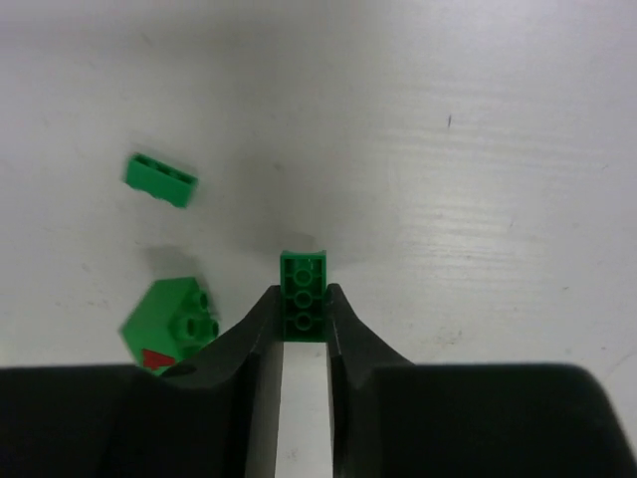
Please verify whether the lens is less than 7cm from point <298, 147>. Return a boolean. False
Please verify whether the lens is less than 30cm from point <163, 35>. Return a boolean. True
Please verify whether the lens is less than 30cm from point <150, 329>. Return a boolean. True
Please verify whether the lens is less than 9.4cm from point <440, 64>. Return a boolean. False
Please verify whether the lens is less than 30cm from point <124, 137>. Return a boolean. True
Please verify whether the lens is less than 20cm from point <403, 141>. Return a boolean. True
